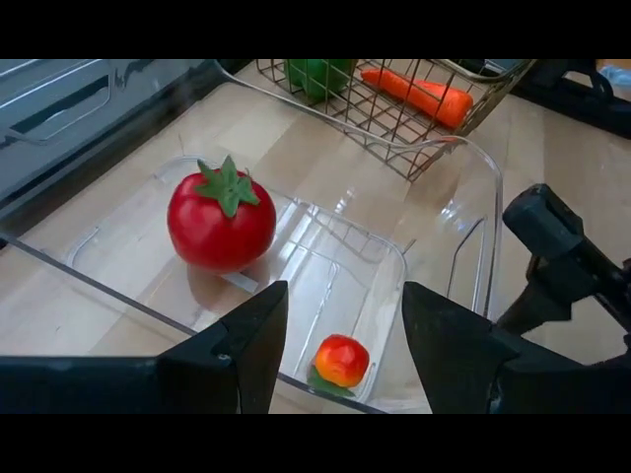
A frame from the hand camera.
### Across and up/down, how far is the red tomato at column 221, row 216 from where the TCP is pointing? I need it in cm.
6.7 cm left, 0.5 cm up

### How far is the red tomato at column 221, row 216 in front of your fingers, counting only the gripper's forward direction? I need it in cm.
8.1 cm

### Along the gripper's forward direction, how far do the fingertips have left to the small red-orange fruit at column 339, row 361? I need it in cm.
5.3 cm

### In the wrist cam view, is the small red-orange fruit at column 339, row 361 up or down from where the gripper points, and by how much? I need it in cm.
7.4 cm down

